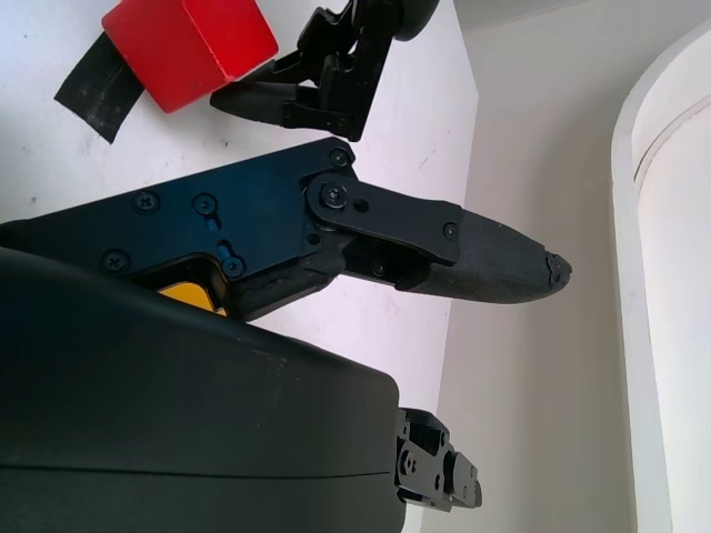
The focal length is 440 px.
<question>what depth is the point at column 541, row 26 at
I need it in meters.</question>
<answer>1.066 m</answer>
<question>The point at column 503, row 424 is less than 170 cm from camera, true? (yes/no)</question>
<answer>Yes</answer>
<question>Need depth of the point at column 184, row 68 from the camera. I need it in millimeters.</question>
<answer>214 mm</answer>
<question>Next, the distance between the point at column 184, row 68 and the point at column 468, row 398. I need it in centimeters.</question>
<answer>68.9 cm</answer>
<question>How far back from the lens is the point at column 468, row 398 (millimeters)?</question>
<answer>759 mm</answer>
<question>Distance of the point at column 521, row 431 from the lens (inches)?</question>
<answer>28.3 in</answer>
